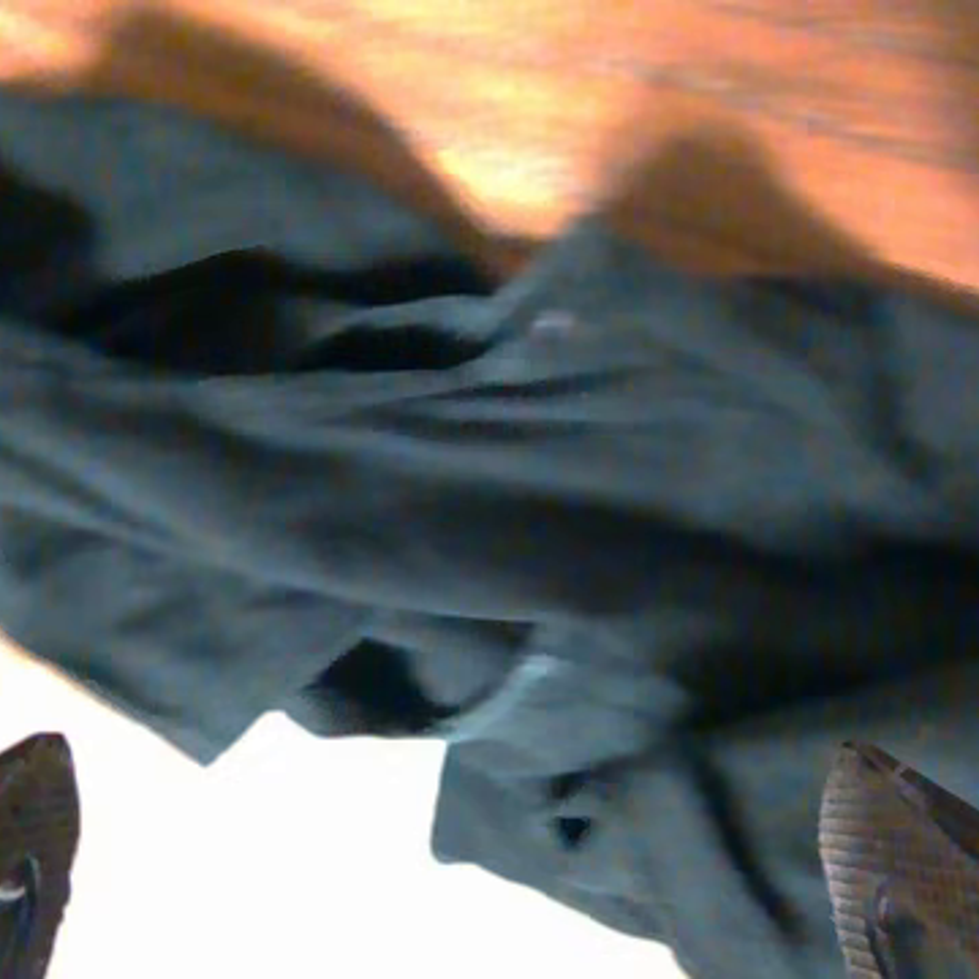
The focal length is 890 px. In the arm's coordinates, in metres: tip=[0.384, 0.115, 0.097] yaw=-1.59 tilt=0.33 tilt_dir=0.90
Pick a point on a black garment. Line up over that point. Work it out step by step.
Black garment: at (613, 518)
Spot straight below the gripper: (548, 600)
Gap right in the picture ≈ 0.010 m
Gap up in the picture ≈ 0.013 m
Picture right, in the arm's axes = (cos(yaw), sin(yaw)) = (cos(-1.59), sin(-1.59)) = (-0.019, -1.000)
Picture up, in the arm's axes = (-sin(yaw), cos(yaw)) = (1.000, -0.019)
Move = gap right × picture right + gap up × picture up = 0.010 × (-0.019, -1.000) + 0.013 × (1.000, -0.019) = (0.013, -0.010) m
New position = tip + move = (0.384, 0.115) + (0.013, -0.010) = (0.397, 0.105) m
Distance to move = √(0.013² + (-0.010)²) = 0.016 m
Lined up before the move (within 0.02 m)? 0.016 < 0.02, so yes
